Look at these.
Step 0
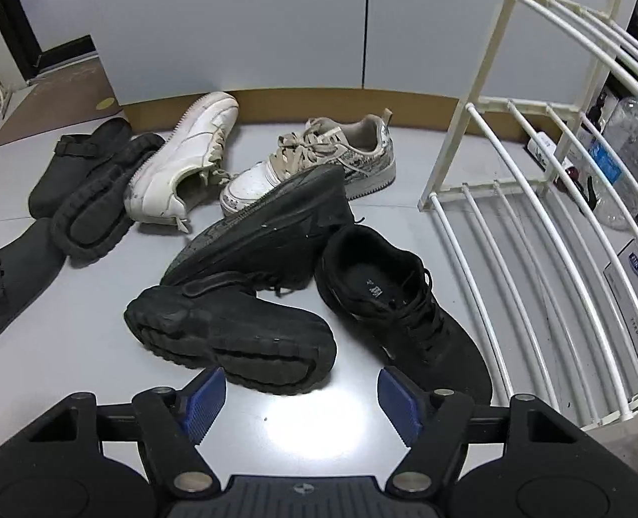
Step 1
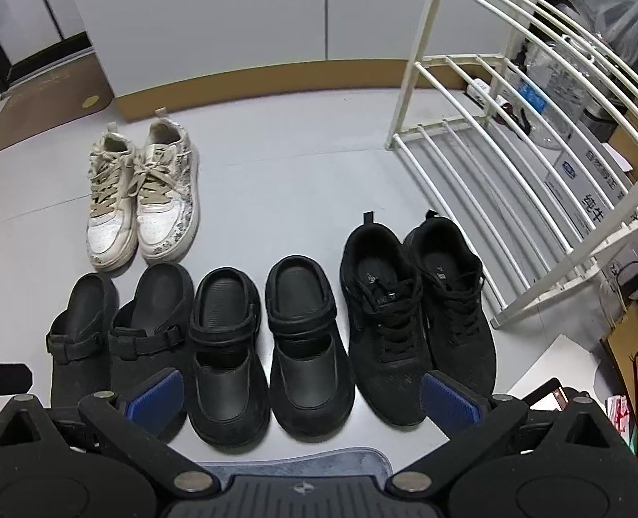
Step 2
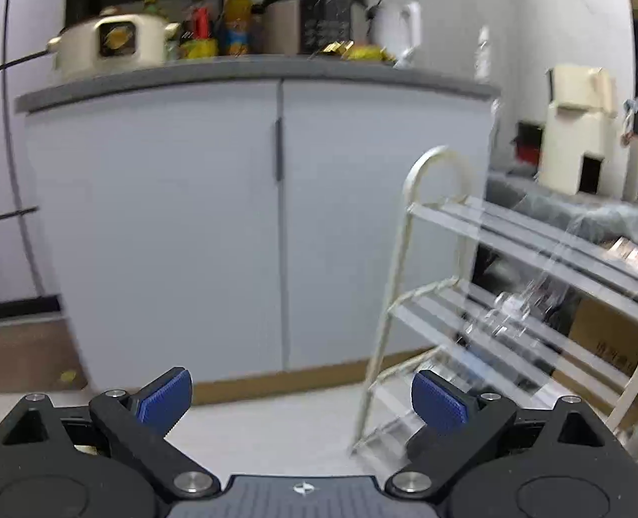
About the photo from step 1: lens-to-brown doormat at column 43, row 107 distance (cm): 90.1
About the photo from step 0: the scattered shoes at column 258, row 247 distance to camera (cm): 46.3
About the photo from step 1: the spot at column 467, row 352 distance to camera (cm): 47.8
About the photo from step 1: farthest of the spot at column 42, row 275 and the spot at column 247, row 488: spot at column 42, row 275
